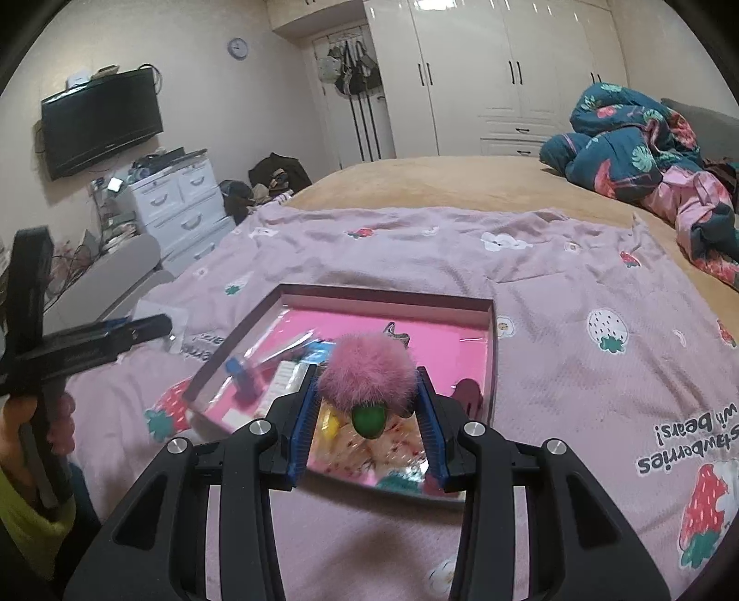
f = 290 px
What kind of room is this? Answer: It looks like a bedroom, with a bed, wardrobes and a chest of drawers.
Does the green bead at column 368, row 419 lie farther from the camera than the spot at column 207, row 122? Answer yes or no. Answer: no
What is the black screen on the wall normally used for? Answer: It is normally used for watching TV or video.
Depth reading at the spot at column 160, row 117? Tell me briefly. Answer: Somewhere near 1067 millimeters.
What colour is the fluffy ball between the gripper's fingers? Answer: Pink.
